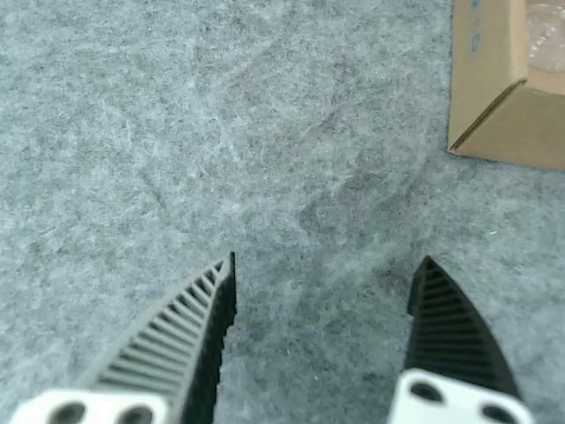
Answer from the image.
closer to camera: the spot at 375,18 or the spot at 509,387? spot at 509,387
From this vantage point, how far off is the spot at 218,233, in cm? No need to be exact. 16
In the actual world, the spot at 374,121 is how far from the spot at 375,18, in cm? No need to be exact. 6
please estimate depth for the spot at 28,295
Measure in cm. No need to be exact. 16
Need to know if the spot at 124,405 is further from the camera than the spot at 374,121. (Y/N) N.
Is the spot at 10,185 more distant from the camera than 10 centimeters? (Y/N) Y.
